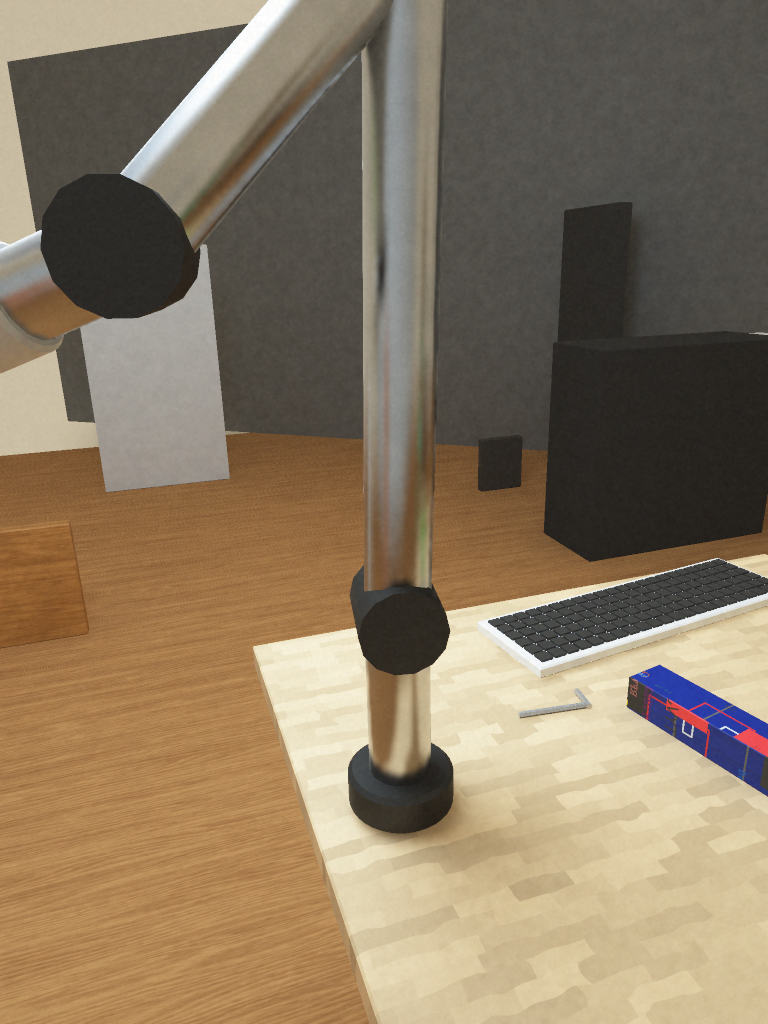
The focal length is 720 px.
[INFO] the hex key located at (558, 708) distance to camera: 75.0 centimeters.
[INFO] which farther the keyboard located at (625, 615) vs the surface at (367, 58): The keyboard located at (625, 615).
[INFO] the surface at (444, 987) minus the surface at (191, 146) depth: 8.9 centimeters.
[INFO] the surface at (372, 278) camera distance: 47.9 centimeters.
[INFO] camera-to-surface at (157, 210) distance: 36.2 centimeters.
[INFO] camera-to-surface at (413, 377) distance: 49.3 centimeters.
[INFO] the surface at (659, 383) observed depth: 264.8 centimeters.
